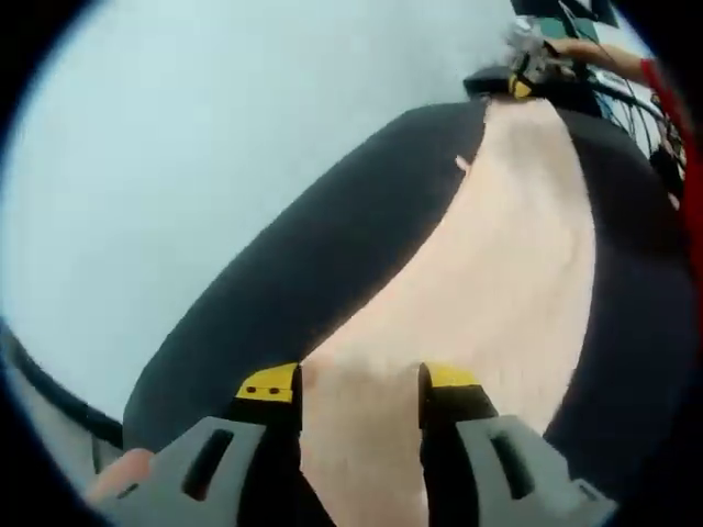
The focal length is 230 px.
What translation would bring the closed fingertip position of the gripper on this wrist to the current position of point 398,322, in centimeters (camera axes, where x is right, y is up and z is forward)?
(3.3, 0.6, 4.6)

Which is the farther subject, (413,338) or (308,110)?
(308,110)

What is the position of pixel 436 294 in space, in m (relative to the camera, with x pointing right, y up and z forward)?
(0.061, -0.024, 0.172)

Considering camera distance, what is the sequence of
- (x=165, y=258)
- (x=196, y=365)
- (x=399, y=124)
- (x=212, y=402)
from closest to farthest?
1. (x=212, y=402)
2. (x=196, y=365)
3. (x=165, y=258)
4. (x=399, y=124)

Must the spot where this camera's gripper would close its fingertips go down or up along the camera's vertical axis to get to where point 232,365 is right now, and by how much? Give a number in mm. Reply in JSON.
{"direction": "down", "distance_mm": 60}

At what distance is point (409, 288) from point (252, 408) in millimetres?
149

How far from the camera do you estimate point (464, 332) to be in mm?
142

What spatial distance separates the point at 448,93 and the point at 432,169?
885 mm

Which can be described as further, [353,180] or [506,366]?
[353,180]

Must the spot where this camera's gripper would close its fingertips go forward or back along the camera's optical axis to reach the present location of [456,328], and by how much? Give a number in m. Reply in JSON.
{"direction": "forward", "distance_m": 0.022}

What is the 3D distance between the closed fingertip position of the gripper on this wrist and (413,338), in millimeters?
52

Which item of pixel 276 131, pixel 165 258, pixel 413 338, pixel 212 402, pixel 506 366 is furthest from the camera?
pixel 276 131

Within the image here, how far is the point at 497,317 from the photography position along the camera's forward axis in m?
0.137

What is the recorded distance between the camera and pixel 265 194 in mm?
409

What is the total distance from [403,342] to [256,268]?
0.823ft

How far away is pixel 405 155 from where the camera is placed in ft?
1.232

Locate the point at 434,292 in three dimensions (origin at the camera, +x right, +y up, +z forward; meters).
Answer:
(0.060, -0.023, 0.175)

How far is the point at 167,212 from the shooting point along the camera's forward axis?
281 millimetres

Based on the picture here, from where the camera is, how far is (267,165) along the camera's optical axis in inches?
15.52

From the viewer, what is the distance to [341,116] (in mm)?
478

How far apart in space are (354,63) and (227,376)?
2.324 feet

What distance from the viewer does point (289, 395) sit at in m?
0.080

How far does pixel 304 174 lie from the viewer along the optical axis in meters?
0.460

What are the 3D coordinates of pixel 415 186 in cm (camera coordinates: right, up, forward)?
(7.8, 10.3, 29.3)

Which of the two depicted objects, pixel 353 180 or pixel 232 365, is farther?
pixel 353 180

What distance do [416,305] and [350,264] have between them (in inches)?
3.61

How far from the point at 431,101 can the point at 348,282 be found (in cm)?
87.9
